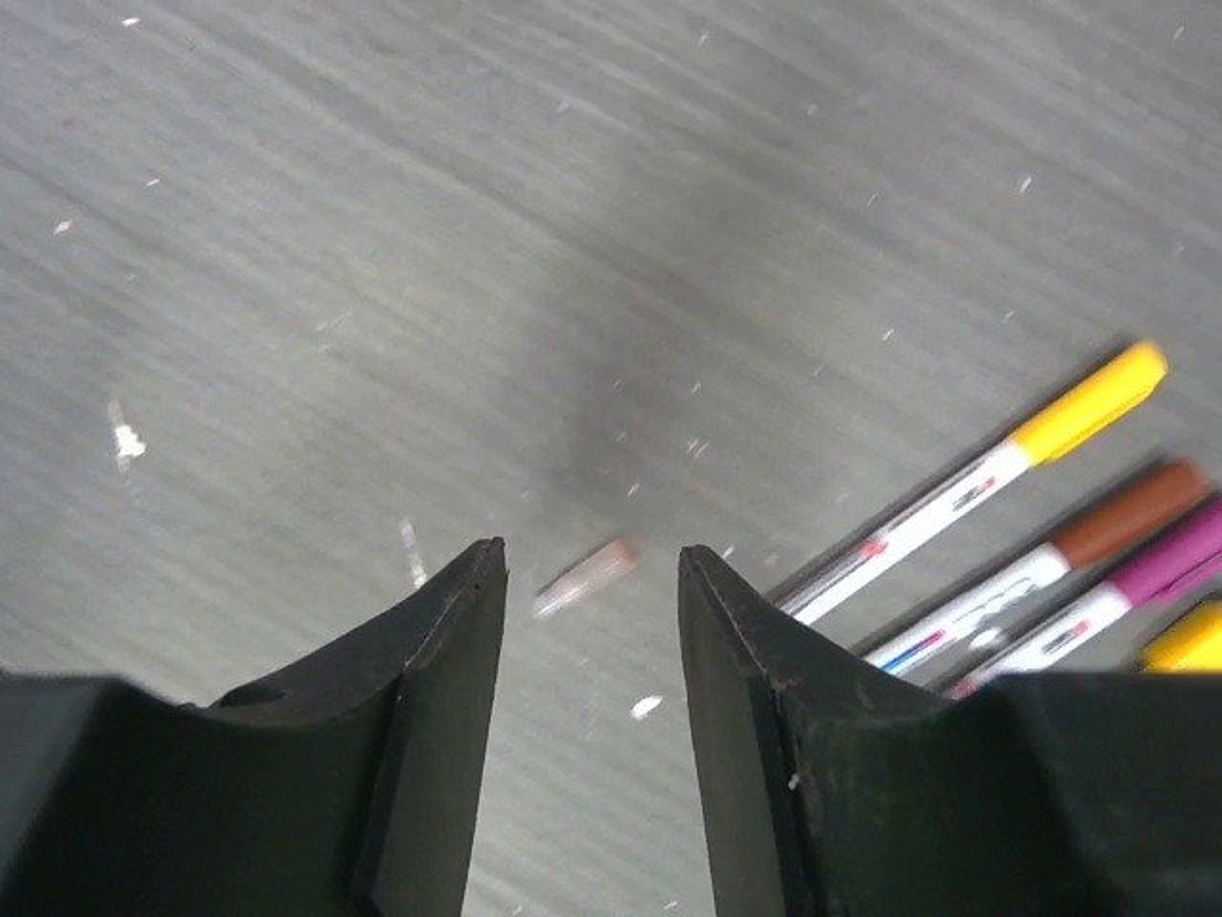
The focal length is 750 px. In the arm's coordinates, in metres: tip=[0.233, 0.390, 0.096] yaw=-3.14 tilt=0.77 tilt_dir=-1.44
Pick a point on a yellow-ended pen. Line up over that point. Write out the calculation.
Yellow-ended pen: pixel (1114, 390)
Spot straight below the gripper: (625, 496)
Gap right in the image ~ 0.132 m
Gap up in the image ~ 0.033 m
Image right, in the arm's axes = (cos(yaw), sin(yaw)) = (cos(-3.14), sin(-3.14)) = (-1.000, -0.002)
Image up, in the arm's axes = (-sin(yaw), cos(yaw)) = (0.002, -1.000)
Move = gap right * image right + gap up * image up = 0.132 * (-1.000, -0.002) + 0.033 * (0.002, -1.000) = (-0.132, -0.033) m
Target = tip + move = (0.233, 0.390) + (-0.132, -0.033) = (0.101, 0.357) m
Length of the move = sqrt((-0.132)**2 + (-0.033)**2) = 0.136 m
Lined up before moving (within 0.02 m)? 0.136 >= 0.02, so no
